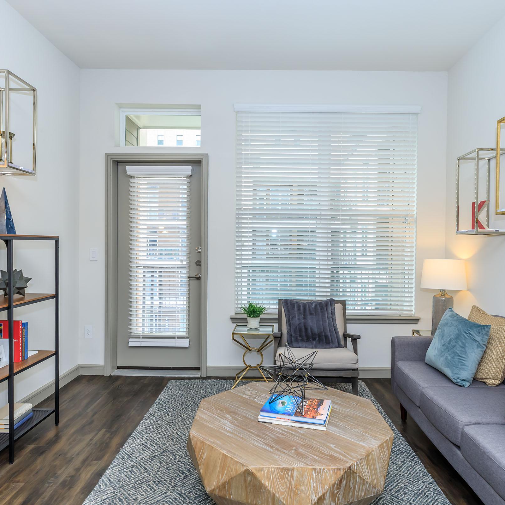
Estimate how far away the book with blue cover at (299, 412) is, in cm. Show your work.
Edge pixels: (262, 407), (330, 412)
True size ≈ 35.9 cm
Apparent size = √((330 - 262)² + (412 - 407)²) = 68 px
Focal length ≈ 380 px
Distance from the camera = focal length × true size / apparent size = 380 × 35.9 / 68 = 200.6 cm
